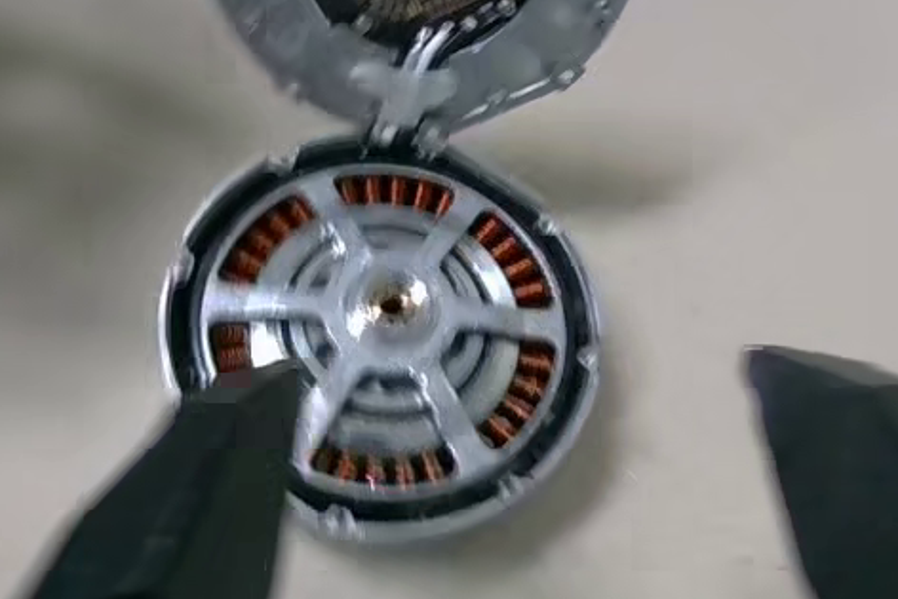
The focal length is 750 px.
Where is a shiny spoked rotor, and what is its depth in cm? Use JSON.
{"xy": [434, 307], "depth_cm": 15.0}
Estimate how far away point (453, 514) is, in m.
0.143
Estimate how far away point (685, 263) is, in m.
0.196
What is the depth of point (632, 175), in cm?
20.2
